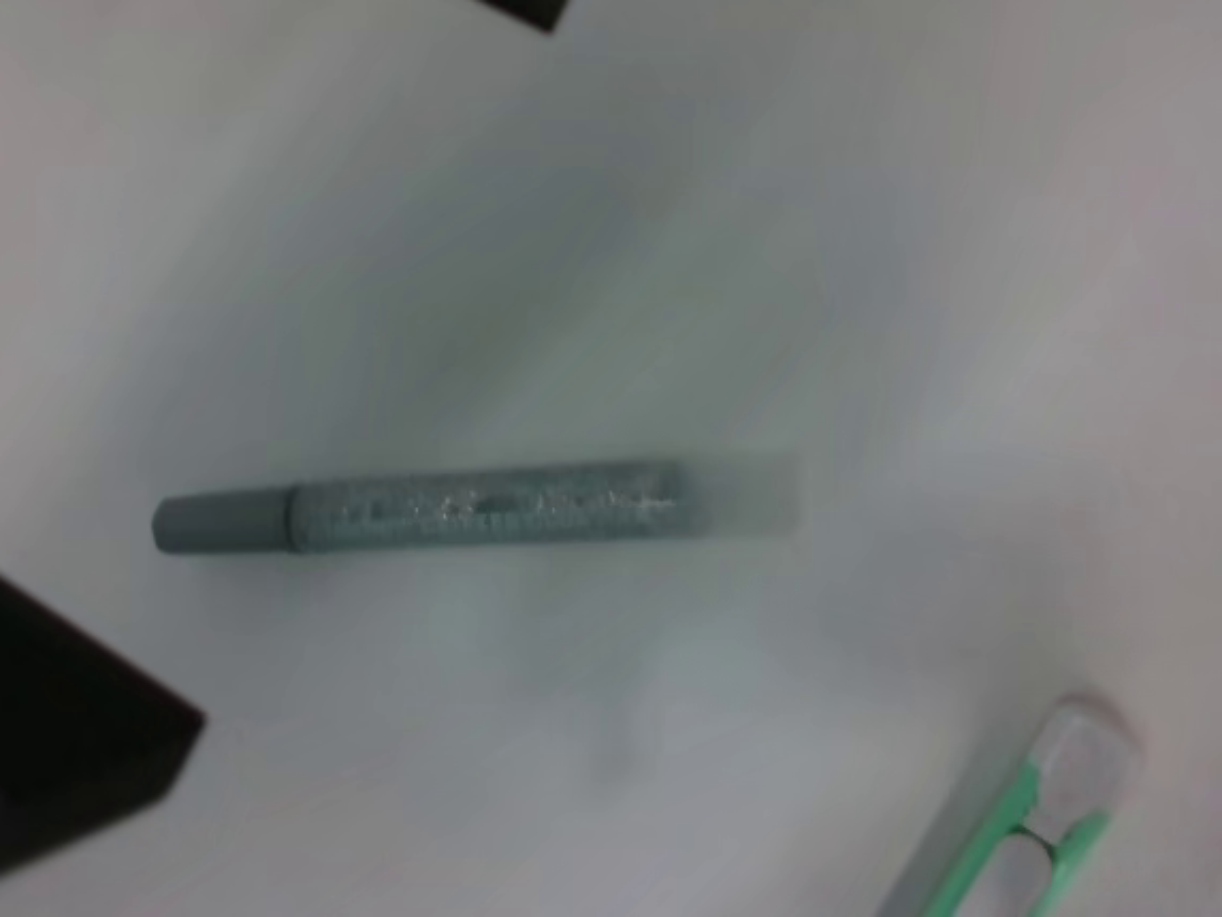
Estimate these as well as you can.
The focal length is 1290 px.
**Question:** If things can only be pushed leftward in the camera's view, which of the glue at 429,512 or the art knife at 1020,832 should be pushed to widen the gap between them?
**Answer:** the glue

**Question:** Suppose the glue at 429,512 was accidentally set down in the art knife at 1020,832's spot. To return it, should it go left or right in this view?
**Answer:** left

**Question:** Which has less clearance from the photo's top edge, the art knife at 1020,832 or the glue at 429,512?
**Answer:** the glue

